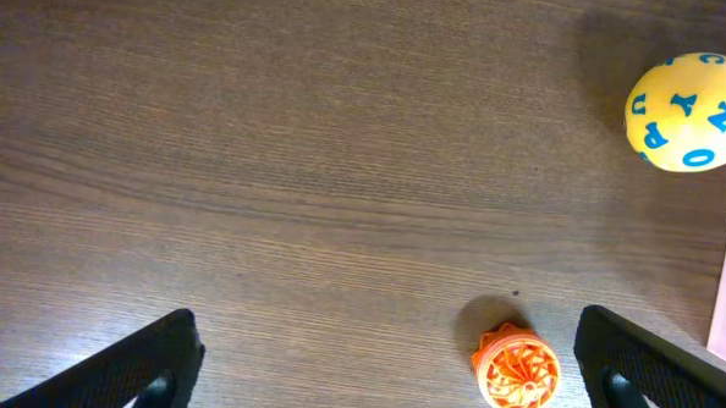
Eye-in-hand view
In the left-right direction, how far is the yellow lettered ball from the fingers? 16 cm to the right
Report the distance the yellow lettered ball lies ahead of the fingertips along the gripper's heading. approx. 13 cm
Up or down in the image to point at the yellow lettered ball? up
